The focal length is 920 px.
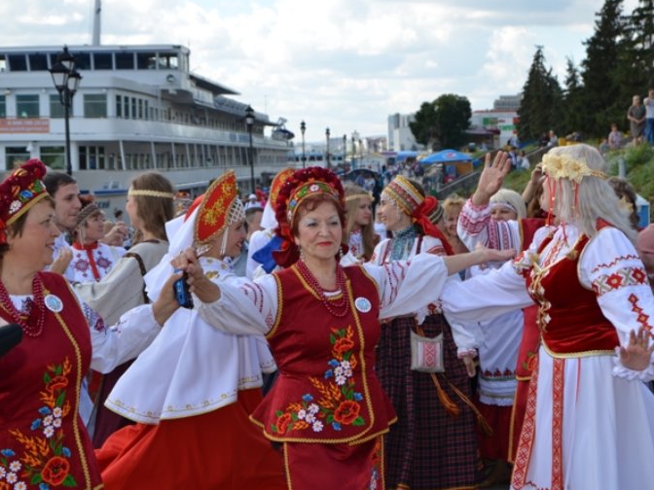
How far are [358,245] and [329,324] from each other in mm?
3390

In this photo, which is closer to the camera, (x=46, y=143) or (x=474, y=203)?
(x=474, y=203)

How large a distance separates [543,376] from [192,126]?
43878 mm

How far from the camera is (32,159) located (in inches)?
160

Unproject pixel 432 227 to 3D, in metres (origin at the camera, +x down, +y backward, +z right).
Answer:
(-0.12, -6.30, 0.72)

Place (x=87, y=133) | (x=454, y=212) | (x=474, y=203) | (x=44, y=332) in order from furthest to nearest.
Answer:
1. (x=87, y=133)
2. (x=454, y=212)
3. (x=474, y=203)
4. (x=44, y=332)

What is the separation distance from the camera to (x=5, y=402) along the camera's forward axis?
349 centimetres

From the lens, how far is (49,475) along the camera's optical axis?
3590mm

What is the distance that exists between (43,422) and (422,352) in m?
2.90

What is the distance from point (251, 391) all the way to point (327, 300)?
4.01 ft

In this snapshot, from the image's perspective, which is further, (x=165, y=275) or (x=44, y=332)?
(x=165, y=275)

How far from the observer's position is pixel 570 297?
4.60 m

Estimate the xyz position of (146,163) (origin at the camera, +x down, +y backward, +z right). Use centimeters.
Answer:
(-366, -4155, -814)

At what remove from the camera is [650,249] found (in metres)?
5.35

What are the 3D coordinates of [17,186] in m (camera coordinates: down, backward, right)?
(-0.24, -3.76, -1.26)

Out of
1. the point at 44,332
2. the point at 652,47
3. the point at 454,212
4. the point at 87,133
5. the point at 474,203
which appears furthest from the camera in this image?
the point at 652,47

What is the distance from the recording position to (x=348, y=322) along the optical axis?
4312mm

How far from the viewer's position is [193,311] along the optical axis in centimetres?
520

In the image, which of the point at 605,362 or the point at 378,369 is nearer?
the point at 605,362

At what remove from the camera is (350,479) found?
4.24m

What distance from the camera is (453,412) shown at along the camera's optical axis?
236 inches

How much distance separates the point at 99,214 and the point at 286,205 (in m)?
3.33

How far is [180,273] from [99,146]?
3407 cm
